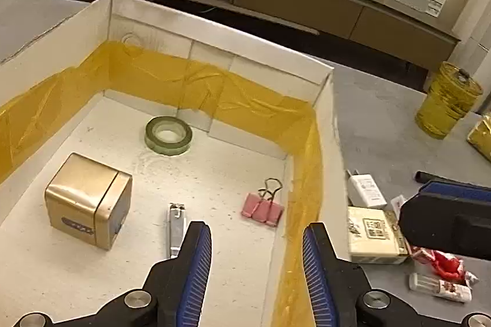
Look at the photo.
Q1. Should a rope on the gold card case @ x=87, y=197 be pulled rightwards to centre it in the frame?
A: no
B: yes
A1. B

Q2. If air were blown at the gold card case @ x=87, y=197 from the photo's middle outward, which way would the gold card case @ x=87, y=197 be pushed, left or right?
A: right
B: left
A2. B

